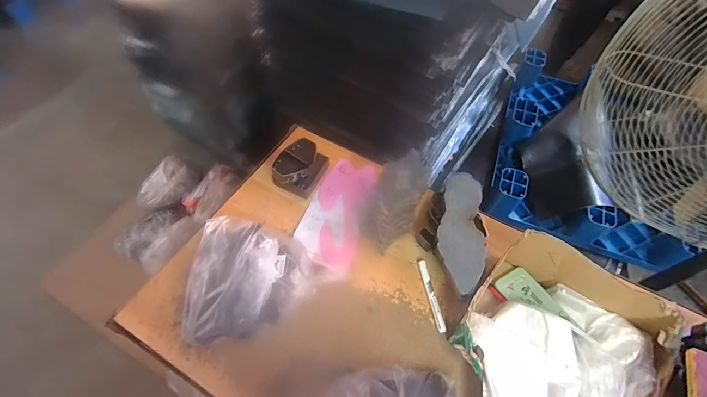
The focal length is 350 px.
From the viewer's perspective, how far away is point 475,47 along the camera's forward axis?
0.785 meters

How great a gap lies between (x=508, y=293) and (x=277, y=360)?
18.63 inches

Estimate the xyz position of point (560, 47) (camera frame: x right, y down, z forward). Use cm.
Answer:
(130.8, -95.6, 223.5)

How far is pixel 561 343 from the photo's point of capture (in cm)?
63.1

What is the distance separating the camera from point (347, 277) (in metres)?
0.719

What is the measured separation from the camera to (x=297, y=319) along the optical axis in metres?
0.673

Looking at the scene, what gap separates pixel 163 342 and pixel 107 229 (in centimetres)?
118.2

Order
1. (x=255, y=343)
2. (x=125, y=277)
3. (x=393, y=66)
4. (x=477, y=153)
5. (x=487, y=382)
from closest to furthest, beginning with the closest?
(x=487, y=382) < (x=255, y=343) < (x=393, y=66) < (x=477, y=153) < (x=125, y=277)

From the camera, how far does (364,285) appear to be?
721 millimetres

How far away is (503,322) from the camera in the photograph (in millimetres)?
653

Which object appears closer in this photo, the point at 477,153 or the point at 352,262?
the point at 352,262

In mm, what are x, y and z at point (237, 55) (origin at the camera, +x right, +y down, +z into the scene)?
(-406, -501, 1237)

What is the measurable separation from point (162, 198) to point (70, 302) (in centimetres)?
59.4

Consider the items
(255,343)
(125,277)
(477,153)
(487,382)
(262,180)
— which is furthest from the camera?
(125,277)

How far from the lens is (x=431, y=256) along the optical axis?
779mm

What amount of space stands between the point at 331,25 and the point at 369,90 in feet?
0.809

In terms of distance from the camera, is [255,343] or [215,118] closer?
[255,343]

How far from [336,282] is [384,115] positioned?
773 millimetres

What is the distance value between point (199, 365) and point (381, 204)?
1.473 feet

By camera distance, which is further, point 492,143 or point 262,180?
point 492,143

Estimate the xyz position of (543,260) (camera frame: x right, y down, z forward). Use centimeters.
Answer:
(37.5, 12.2, 69.8)

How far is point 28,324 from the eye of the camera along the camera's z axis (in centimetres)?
144.9

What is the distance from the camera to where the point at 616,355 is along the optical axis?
0.620 metres
